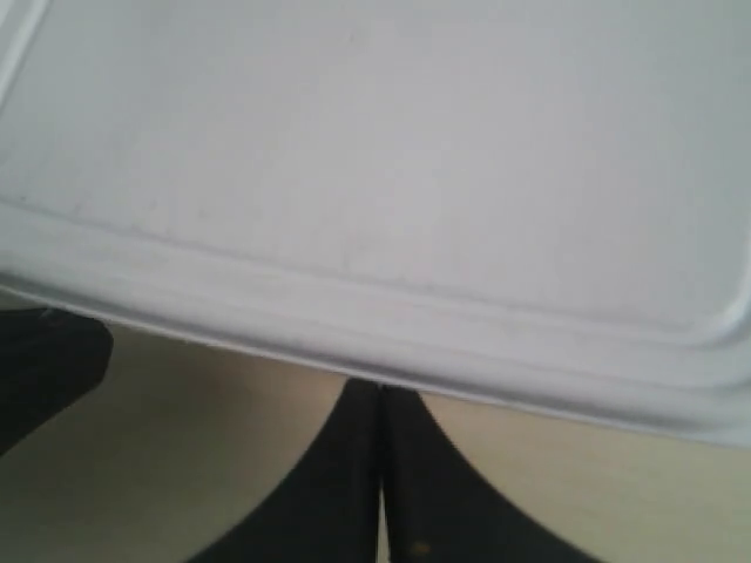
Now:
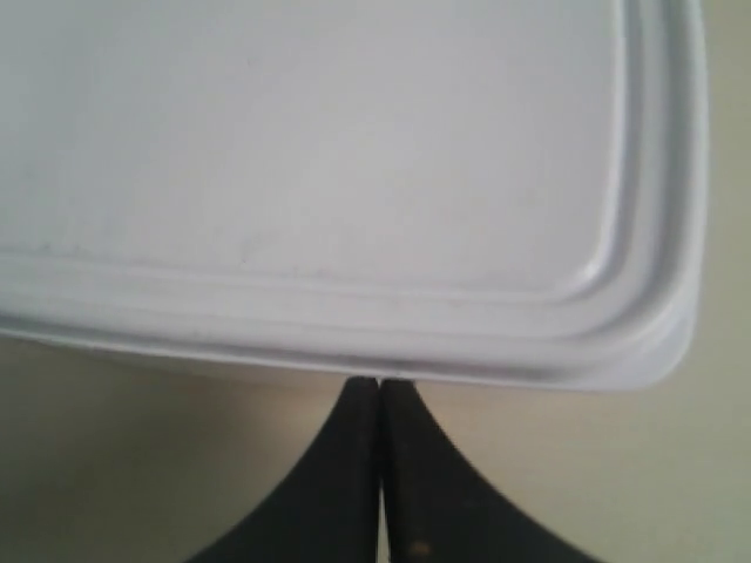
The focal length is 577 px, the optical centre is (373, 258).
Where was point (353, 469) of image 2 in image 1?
on the gripper
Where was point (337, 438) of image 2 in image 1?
on the gripper
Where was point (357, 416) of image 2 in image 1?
on the gripper
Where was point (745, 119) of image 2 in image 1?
out of view
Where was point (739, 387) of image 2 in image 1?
out of view
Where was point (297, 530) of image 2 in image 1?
on the gripper
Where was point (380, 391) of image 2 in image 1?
on the gripper
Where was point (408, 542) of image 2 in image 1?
on the gripper
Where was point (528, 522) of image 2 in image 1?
on the gripper
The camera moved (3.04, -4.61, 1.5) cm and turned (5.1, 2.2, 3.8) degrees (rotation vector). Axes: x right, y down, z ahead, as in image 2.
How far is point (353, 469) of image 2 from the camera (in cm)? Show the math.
Same point in image 1: it moves with the camera, so can't triangulate
Estimated depth ≈ 8.2 cm
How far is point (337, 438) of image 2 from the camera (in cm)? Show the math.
Same point in image 1: it moves with the camera, so can't triangulate
Estimated depth ≈ 9.1 cm
